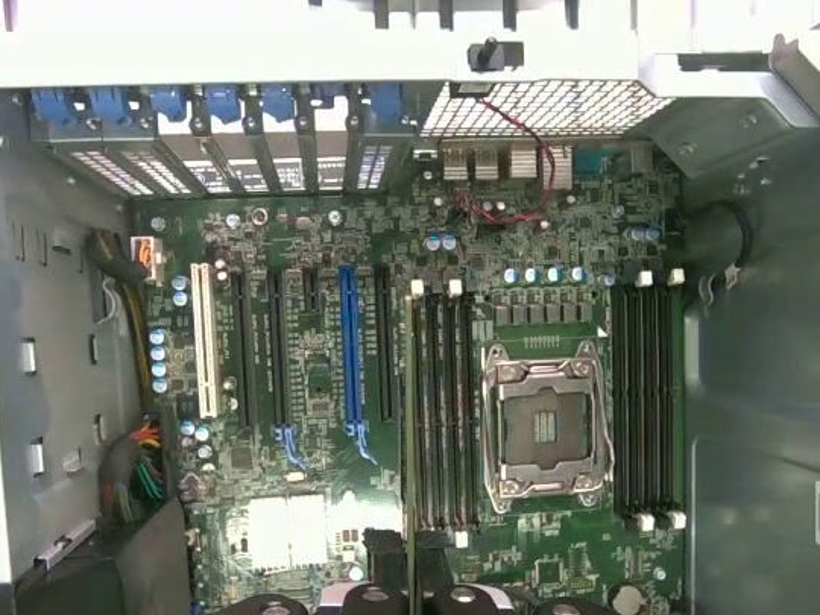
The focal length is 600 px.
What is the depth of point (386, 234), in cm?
35.4
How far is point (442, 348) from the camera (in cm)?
35.9
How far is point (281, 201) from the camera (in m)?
0.347
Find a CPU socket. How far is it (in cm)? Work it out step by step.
Location: (545, 447)
Opposite edges: (539, 361), (550, 494)
Span in the image = √((550 − 539)² + (494 − 361)²) = 133 px
Physical span ≈ 8.3 cm
Distance = focal length × physical span ÷ span in the image = 600 × 8.3 ÷ 133 = 37.4 cm
